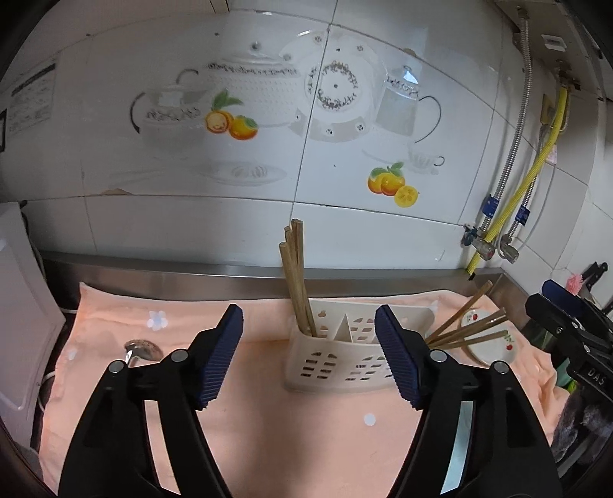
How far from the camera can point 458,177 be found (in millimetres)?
347

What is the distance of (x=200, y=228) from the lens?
1.006 ft

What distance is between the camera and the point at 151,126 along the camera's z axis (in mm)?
215

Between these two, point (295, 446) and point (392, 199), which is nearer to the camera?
point (295, 446)

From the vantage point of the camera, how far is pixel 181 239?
0.308 meters

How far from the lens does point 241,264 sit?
0.353 metres

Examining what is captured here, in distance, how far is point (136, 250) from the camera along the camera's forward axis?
0.298m

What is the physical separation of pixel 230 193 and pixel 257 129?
0.090 meters

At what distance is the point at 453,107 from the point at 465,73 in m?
0.076

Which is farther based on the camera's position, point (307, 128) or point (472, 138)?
point (472, 138)

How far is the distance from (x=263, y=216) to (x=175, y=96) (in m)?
0.202

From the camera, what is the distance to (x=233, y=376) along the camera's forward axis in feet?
0.982

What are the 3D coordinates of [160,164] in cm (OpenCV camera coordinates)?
(-18.9, -10.6, 24.4)

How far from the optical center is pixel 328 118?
263mm

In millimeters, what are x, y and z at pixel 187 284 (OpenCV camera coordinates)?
(-182, 55, 319)

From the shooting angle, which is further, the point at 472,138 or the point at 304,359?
the point at 472,138

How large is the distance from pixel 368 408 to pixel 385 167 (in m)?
0.362

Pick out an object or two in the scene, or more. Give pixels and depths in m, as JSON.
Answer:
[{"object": "small floral plate", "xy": [487, 345], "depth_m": 0.412}, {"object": "peach towel", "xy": [268, 429], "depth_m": 0.241}]
